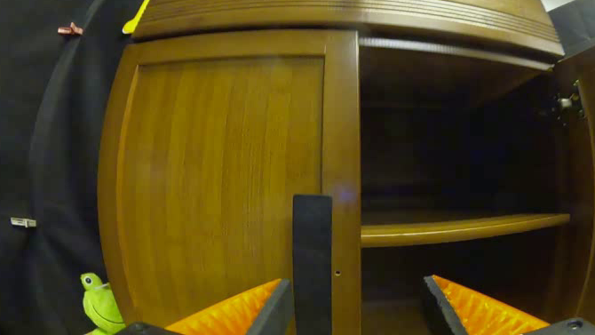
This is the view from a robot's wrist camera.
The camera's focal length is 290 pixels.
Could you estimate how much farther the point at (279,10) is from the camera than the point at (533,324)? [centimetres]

That's about 19.5 centimetres.

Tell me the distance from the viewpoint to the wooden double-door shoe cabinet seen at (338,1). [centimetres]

Close to 25.7 centimetres.

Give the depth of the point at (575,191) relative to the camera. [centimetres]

Somewhere near 21.8 centimetres.

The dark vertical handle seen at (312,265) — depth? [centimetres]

I'd say 21.6 centimetres.

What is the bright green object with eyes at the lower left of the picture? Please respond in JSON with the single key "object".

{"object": "frog toy"}

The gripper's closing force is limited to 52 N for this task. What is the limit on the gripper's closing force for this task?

The closing force is limited to 52 N.

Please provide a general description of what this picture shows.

The picture shows a wooden cabinet with one door closed and the other side open to reveal a shelf, set against dark fabric and viewed past two orange gripper fingers.

